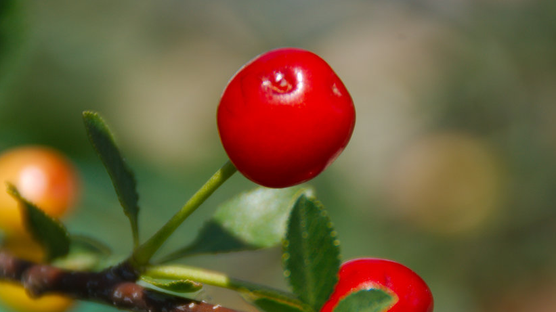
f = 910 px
Tell me the width of the ripe red cherry at (284, 117) in the real world. [centimeters] Return JSON.
=> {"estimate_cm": 1.2}
How long do you think the cherry stem at (181, 216) is? [centimeters] Return JSON.
=> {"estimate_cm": 1.2}
need distance the green stem at (214, 279) to the green leaf at (246, 223)
[centimeters] Return JSON.
=> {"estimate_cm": 1.0}
